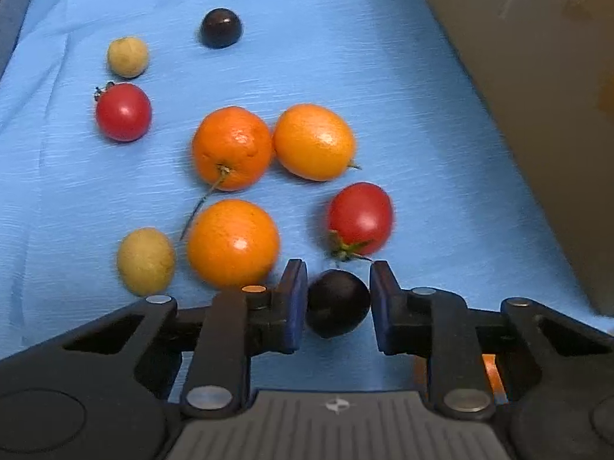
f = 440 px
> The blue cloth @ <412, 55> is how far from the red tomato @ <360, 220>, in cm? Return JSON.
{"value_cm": 13.7}
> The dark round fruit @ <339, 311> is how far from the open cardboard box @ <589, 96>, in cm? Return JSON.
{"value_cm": 13.9}
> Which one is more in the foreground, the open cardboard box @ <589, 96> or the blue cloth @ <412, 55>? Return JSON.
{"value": "open cardboard box"}
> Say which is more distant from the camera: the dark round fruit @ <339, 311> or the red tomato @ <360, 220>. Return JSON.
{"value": "red tomato"}
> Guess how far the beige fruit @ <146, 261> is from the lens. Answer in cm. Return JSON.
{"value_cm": 16.9}
